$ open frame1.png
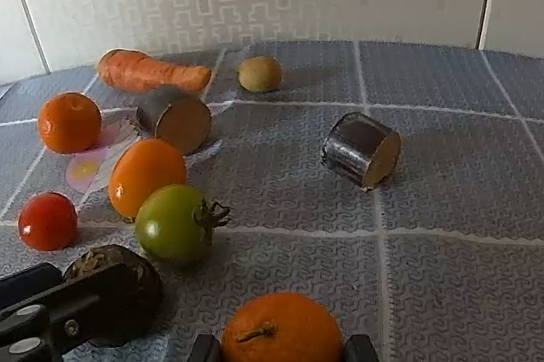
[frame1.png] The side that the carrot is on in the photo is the left.
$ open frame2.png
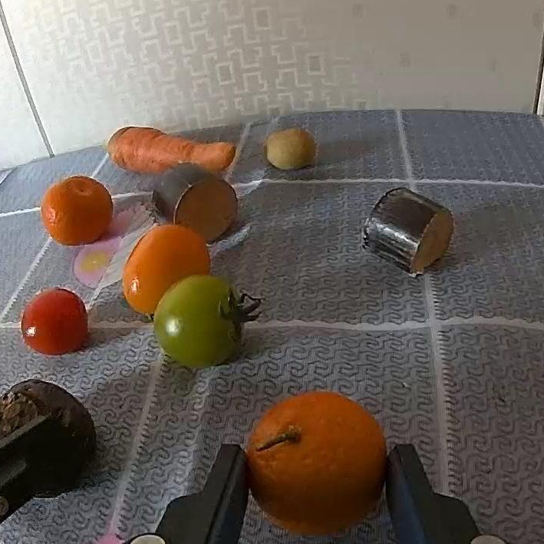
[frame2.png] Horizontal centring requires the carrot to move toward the right.
